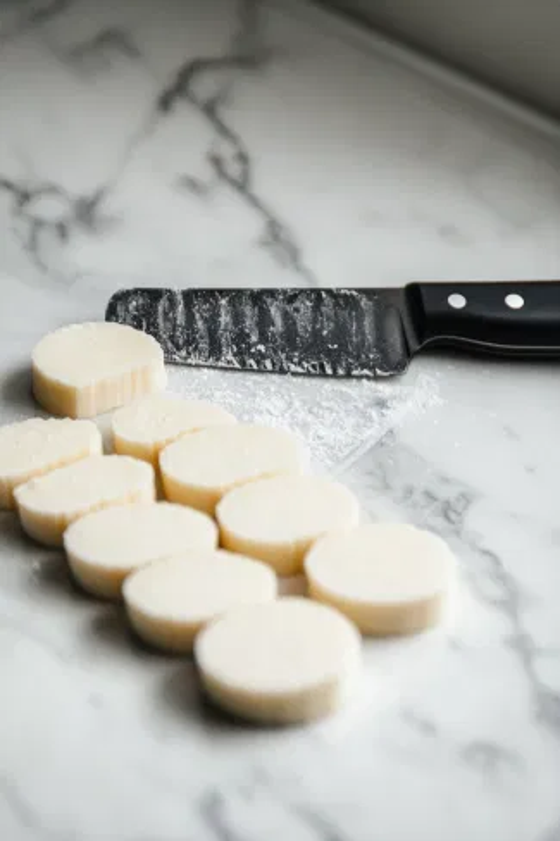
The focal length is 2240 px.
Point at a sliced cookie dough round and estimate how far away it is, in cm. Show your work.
Location: (280, 660)
Edges: (197, 664), (359, 657)
Apparent size = sqrt((359 - 197)^2 + (664 - 657)^2) = 162 px
True size ≈ 5.5 cm
Depth = focal length * true size / apparent size = 2240 * 5.5 / 162 = 76.0 cm
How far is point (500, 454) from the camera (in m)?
0.908
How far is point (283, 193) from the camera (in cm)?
109.9
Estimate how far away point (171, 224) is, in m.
1.069
